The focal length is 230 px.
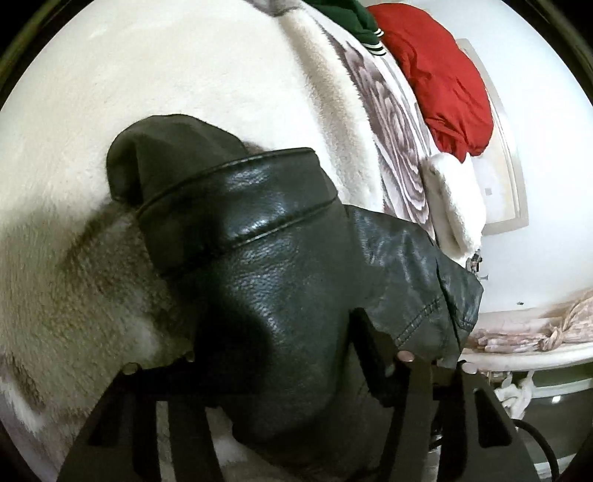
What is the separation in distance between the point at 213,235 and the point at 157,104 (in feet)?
0.261

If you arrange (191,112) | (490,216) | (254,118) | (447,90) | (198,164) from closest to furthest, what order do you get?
(198,164)
(191,112)
(254,118)
(447,90)
(490,216)

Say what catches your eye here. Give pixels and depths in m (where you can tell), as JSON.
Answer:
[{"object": "plush blanket", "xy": [130, 92]}, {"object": "green garment", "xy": [344, 15]}, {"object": "white fluffy roll", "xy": [451, 200], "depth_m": 0.391}, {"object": "red garment", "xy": [444, 85], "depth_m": 0.576}]

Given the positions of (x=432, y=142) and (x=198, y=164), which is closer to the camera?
(x=198, y=164)

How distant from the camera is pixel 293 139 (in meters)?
0.142

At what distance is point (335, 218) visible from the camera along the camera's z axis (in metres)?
0.105

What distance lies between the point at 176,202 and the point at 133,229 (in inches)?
1.39

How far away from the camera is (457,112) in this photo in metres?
0.634

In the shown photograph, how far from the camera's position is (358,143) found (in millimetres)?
178

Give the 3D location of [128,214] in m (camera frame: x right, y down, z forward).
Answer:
(-0.072, -0.016, 0.076)

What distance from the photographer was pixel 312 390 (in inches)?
3.26

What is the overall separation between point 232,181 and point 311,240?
38 millimetres

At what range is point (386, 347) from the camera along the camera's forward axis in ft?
0.265

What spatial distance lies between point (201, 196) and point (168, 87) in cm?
7.9

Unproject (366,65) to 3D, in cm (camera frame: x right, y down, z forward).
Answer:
(12.0, -33.5, 29.2)

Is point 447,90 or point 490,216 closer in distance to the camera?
point 447,90

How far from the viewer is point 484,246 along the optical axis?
1.292 metres

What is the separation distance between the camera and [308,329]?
0.084 metres
